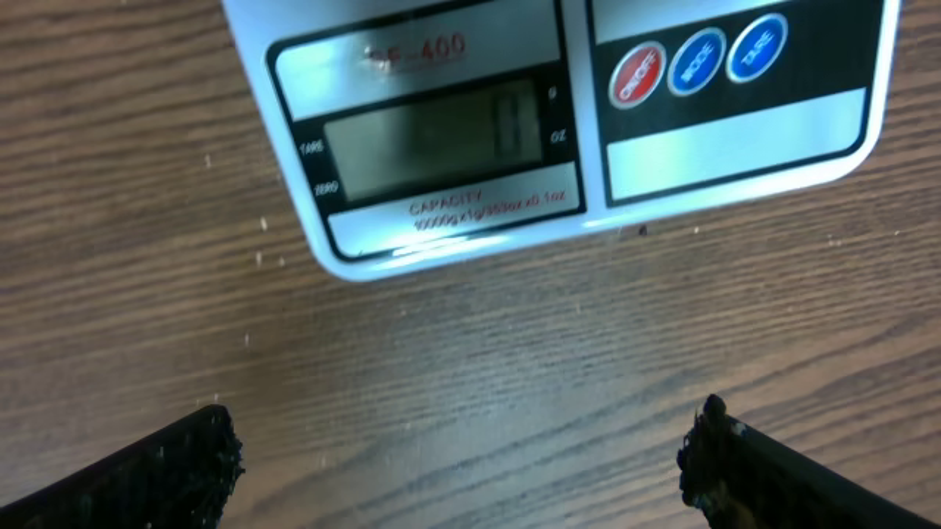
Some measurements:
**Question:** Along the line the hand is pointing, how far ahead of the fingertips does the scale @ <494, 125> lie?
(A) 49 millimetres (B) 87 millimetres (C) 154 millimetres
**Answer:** (A) 49 millimetres

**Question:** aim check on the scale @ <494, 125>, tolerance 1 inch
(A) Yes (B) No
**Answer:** (B) No

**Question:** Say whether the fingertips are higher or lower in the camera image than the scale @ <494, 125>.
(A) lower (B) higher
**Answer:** (A) lower

